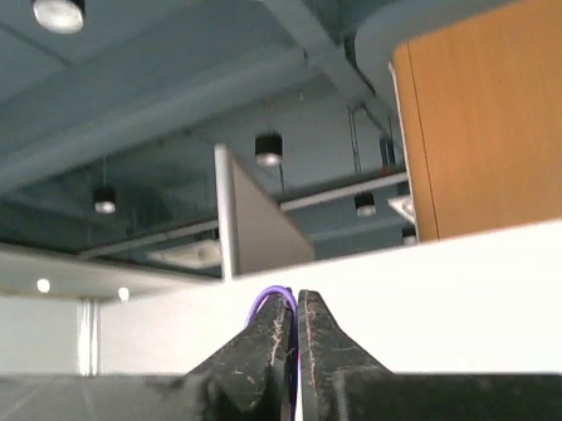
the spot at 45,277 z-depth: 4.434 m
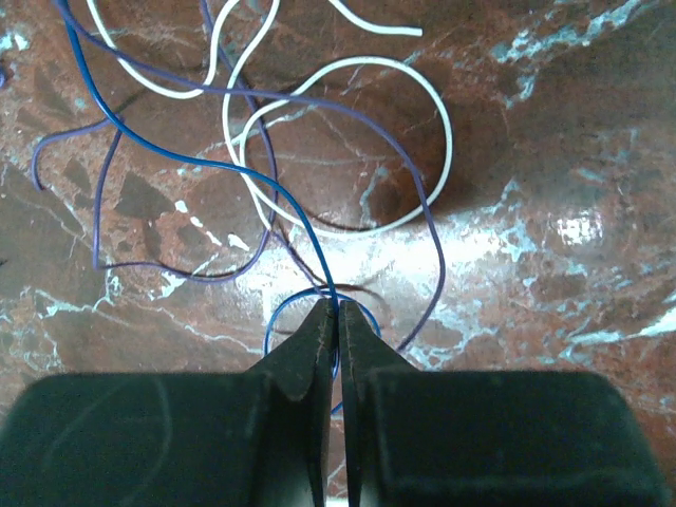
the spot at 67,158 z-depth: 0.189 m
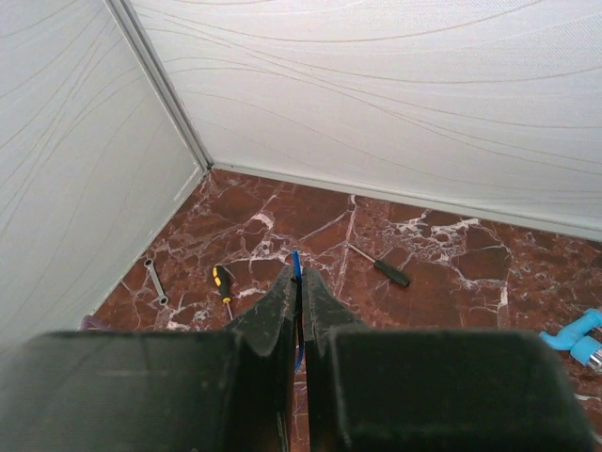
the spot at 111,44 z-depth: 0.725 m
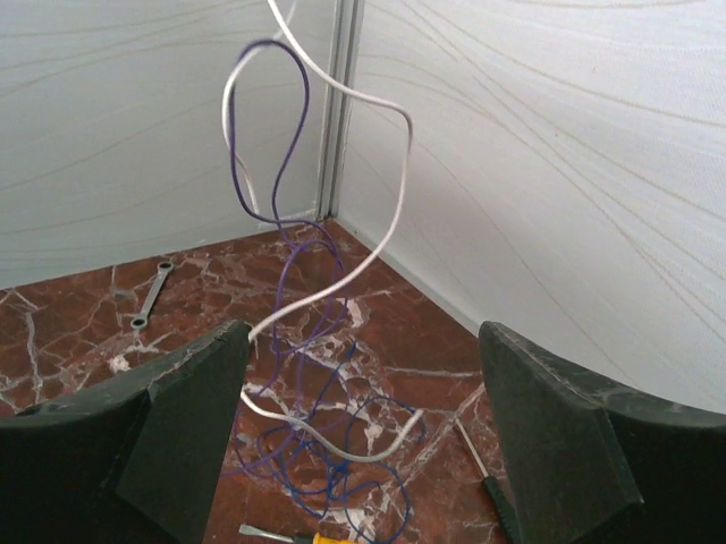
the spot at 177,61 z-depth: 0.582 m
